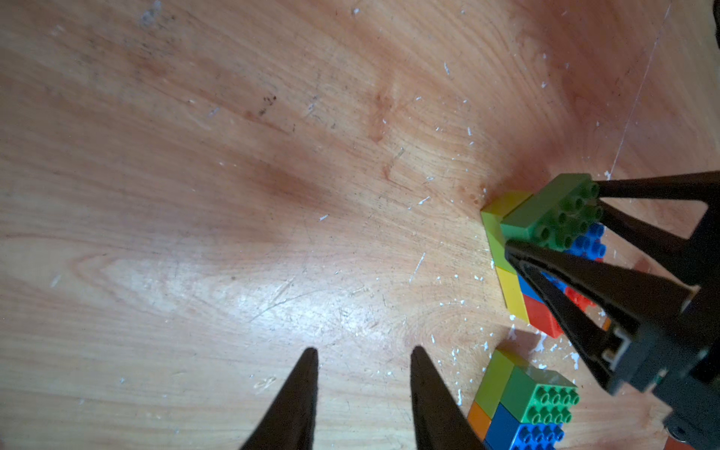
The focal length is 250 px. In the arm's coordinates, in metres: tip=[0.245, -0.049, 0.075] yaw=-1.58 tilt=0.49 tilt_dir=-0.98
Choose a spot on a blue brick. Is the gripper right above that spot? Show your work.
Blue brick: pixel (511, 435)
Spot straight below the gripper: (322, 290)
Offset right in the image ≈ 0.134 m
Offset up in the image ≈ -0.123 m
Image right, in the arm's axes = (cos(yaw), sin(yaw)) = (cos(-1.58), sin(-1.58)) = (-0.009, -1.000)
Image up, in the arm's axes = (-sin(yaw), cos(yaw)) = (1.000, -0.009)
Move = offset right * image right + offset up * image up = 0.134 * (-0.009, -1.000) + (-0.123) * (1.000, -0.009) = (-0.124, -0.133) m
New position = tip + move = (0.245, -0.049) + (-0.124, -0.133) = (0.121, -0.182) m
Distance to move = sqrt((-0.124)^2 + (-0.133)^2) = 0.182 m
Lined up (within 0.02 m)? 0.182 >= 0.02, so no
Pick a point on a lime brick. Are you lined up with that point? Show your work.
Lime brick: pixel (511, 200)
Spot straight below the gripper: (322, 290)
Offset right in the image ≈ 0.138 m
Offset up in the image ≈ 0.044 m
Image right, in the arm's axes = (cos(yaw), sin(yaw)) = (cos(-1.58), sin(-1.58)) = (-0.009, -1.000)
Image up, in the arm's axes = (-sin(yaw), cos(yaw)) = (1.000, -0.009)
Move = offset right * image right + offset up * image up = 0.138 * (-0.009, -1.000) + 0.044 * (1.000, -0.009) = (0.043, -0.138) m
New position = tip + move = (0.245, -0.049) + (0.043, -0.138) = (0.288, -0.187) m
Distance to move = sqrt(0.043^2 + (-0.138)^2) = 0.145 m
Lined up (within 0.02 m)? 0.145 >= 0.02, so no
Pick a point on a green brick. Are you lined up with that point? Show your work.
Green brick: pixel (556, 216)
Spot straight below the gripper: (322, 290)
Offset right in the image ≈ 0.144 m
Offset up in the image ≈ 0.037 m
Image right, in the arm's axes = (cos(yaw), sin(yaw)) = (cos(-1.58), sin(-1.58)) = (-0.009, -1.000)
Image up, in the arm's axes = (-sin(yaw), cos(yaw)) = (1.000, -0.009)
Move = offset right * image right + offset up * image up = 0.144 * (-0.009, -1.000) + 0.037 * (1.000, -0.009) = (0.036, -0.144) m
New position = tip + move = (0.245, -0.049) + (0.036, -0.144) = (0.281, -0.193) m
Distance to move = sqrt(0.036^2 + (-0.144)^2) = 0.148 m
Lined up (within 0.02 m)? 0.148 >= 0.02, so no
